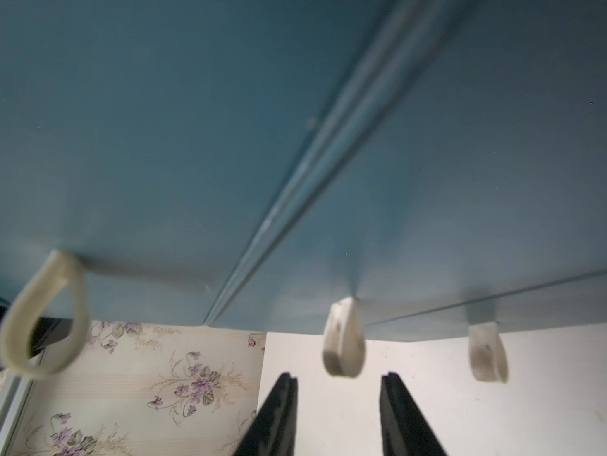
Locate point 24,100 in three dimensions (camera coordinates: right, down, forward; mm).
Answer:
(-36, -16, 40)

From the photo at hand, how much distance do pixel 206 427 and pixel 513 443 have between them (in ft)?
1.998

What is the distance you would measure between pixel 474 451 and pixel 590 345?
84 mm

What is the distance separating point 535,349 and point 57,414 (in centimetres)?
70.6

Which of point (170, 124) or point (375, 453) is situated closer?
point (170, 124)

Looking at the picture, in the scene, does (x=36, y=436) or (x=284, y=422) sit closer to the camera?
(x=284, y=422)

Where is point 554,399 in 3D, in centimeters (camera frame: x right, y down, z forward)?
(11.8, 7.5, 11.8)

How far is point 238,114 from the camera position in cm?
3.8

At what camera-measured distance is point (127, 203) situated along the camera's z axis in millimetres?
51

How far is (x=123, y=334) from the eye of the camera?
1.925 feet

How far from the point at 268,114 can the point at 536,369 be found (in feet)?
0.559

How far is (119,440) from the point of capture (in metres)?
0.538

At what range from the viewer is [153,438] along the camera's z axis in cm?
55.4

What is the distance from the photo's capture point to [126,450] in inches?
21.16

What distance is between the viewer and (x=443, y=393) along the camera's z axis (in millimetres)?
174

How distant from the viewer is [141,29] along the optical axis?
3.5 centimetres

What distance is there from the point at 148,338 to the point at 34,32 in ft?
2.197

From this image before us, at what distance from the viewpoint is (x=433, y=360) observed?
18.8 centimetres

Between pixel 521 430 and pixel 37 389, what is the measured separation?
2.295 feet

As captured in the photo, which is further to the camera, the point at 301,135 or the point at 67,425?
the point at 67,425

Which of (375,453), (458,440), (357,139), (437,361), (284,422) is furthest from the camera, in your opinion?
(375,453)

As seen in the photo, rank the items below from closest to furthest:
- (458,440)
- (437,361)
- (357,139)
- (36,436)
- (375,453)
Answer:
(357,139) < (458,440) < (437,361) < (375,453) < (36,436)

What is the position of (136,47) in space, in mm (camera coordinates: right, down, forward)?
(-20, -20, 35)
